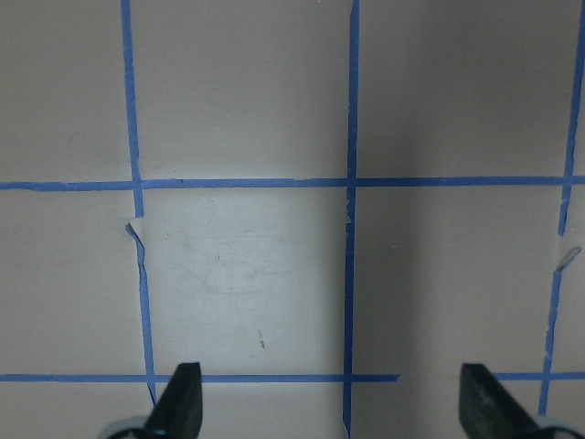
The camera depth at the point at (230, 50) is 0.452 m.
The distance from the camera to the point at (252, 307) comes out to 0.503 m.
Out of the point at (311, 24) and the point at (359, 422), closest to the camera is the point at (311, 24).
The vector from the point at (252, 307) to the point at (311, 24) has a length of 0.322 m.
The point at (359, 422) and the point at (445, 390) are 0.113 m apart.
The estimated depth of the point at (448, 208) from the camera is 0.480 m.
